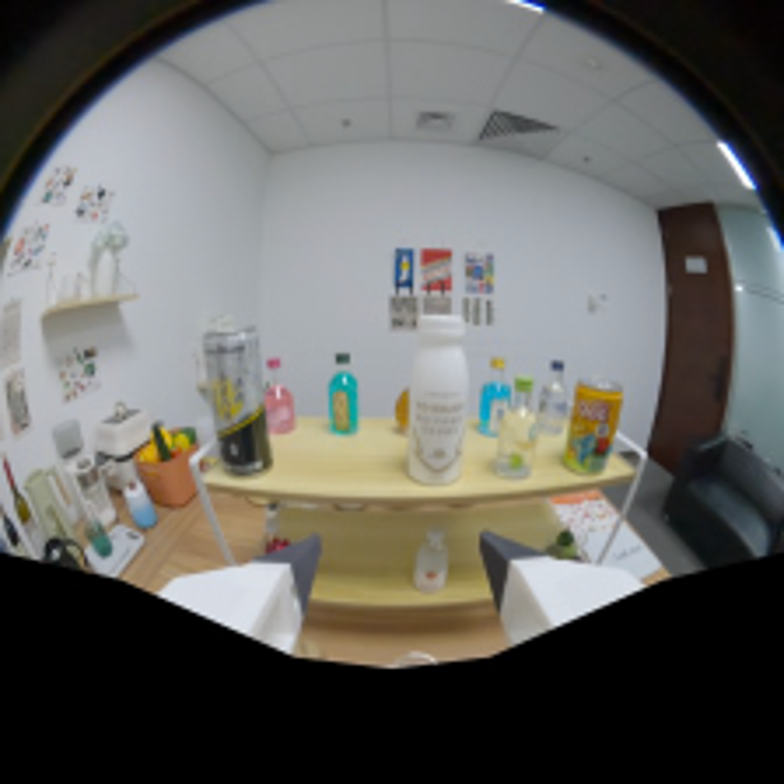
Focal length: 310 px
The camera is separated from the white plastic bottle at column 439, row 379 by 25 cm.
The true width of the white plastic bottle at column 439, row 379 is 5 cm.
